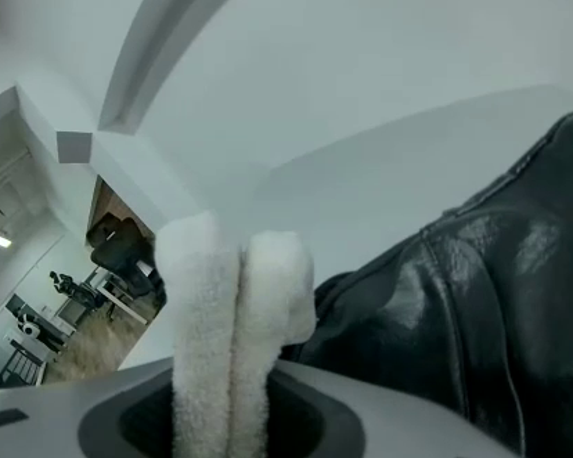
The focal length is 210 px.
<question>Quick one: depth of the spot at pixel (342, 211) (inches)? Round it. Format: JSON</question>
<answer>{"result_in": 15}</answer>
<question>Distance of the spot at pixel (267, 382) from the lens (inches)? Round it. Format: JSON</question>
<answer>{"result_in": 3}</answer>
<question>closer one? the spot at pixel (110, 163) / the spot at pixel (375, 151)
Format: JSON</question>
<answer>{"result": "spot at pixel (375, 151)"}</answer>
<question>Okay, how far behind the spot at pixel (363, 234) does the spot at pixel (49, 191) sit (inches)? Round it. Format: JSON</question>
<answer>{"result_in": 73}</answer>
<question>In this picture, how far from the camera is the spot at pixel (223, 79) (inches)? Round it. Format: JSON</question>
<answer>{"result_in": 26}</answer>
